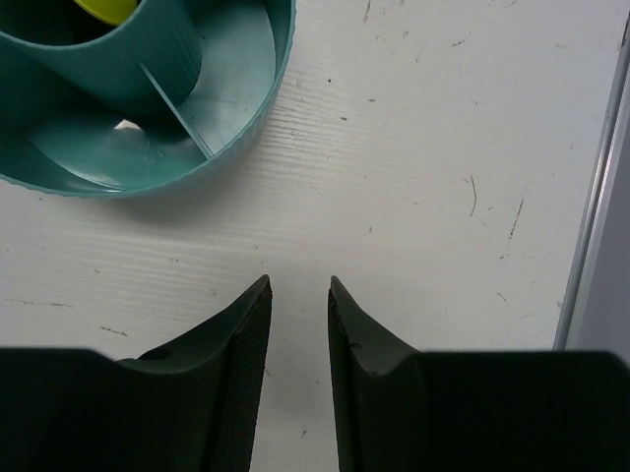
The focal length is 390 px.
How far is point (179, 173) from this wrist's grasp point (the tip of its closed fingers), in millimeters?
105

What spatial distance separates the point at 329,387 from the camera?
0.265 meters

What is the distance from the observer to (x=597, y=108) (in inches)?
10.82

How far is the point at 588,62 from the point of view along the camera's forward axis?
270 millimetres

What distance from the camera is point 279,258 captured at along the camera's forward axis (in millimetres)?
249

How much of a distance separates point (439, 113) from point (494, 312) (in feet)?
0.481

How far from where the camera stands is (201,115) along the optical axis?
208mm

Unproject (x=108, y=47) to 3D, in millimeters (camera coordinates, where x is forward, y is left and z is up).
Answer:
(119, 64, 61)

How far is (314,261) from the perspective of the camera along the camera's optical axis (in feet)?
0.830

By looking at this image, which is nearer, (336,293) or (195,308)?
(336,293)

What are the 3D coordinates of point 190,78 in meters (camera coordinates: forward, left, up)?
(0.192, 0.063, 0.082)

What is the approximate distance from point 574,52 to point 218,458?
1.079 feet

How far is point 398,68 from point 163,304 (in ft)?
0.697

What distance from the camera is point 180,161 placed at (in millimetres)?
209

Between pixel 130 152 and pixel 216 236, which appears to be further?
pixel 216 236

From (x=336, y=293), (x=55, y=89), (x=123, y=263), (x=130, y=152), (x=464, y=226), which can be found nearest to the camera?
(x=336, y=293)

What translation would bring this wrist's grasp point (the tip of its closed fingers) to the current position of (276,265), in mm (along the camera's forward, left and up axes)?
(100, 19, 2)

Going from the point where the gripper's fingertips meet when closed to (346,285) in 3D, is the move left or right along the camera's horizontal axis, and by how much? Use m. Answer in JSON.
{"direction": "right", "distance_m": 0.027}

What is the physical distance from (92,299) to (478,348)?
0.264 meters

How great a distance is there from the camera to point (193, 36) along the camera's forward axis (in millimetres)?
175

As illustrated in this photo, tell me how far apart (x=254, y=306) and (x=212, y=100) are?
14.1 cm

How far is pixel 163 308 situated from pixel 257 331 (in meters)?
0.151

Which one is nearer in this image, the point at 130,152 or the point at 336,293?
the point at 336,293

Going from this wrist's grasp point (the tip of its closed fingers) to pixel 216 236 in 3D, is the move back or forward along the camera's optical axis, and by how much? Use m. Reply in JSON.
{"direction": "forward", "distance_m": 0.092}

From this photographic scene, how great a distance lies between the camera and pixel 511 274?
27.8 centimetres

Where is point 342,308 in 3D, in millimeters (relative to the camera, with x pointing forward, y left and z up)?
(110, -8, -19)

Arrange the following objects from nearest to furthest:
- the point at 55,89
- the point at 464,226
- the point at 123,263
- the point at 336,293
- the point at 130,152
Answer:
1. the point at 336,293
2. the point at 55,89
3. the point at 130,152
4. the point at 123,263
5. the point at 464,226
